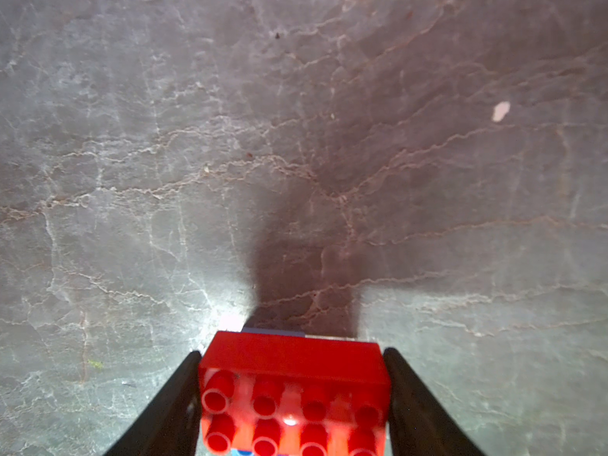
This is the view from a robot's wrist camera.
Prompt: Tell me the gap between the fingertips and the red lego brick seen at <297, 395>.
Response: 1.3 centimetres

